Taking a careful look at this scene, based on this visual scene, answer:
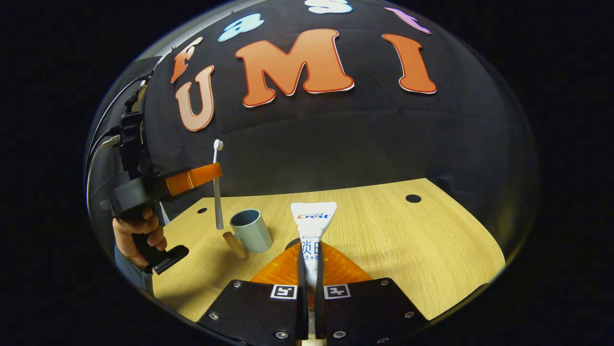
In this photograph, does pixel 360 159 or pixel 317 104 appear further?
pixel 360 159

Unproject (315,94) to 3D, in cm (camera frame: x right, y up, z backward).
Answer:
(2.2, 27.5, -38.8)

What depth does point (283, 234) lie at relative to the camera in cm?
35.8

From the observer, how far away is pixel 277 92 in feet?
1.299

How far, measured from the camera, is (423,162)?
43.8 cm

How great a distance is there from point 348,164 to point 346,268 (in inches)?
17.19

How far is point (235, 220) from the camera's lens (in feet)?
0.992

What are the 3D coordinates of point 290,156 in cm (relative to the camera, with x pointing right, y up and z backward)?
(-5.9, 7.8, -50.8)

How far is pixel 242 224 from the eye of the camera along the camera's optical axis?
319mm

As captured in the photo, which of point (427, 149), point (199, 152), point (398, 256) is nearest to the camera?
point (398, 256)

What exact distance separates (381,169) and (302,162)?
0.273m

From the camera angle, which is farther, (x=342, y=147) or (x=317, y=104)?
(x=342, y=147)

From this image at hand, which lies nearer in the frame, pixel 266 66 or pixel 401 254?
pixel 401 254

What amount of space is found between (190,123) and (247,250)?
618mm

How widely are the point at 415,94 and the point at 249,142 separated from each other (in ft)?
1.936

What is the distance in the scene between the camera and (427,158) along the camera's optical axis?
427mm

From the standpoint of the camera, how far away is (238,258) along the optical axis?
285 mm

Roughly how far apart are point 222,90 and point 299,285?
0.621 m

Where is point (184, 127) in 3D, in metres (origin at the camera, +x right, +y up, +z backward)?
(-0.570, 0.262, -0.493)

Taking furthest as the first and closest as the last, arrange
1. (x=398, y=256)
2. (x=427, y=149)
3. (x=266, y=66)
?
(x=427, y=149)
(x=266, y=66)
(x=398, y=256)

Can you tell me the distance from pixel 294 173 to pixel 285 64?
16.61 inches

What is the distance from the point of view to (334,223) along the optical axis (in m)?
0.374

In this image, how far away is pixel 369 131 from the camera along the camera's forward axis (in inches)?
16.71
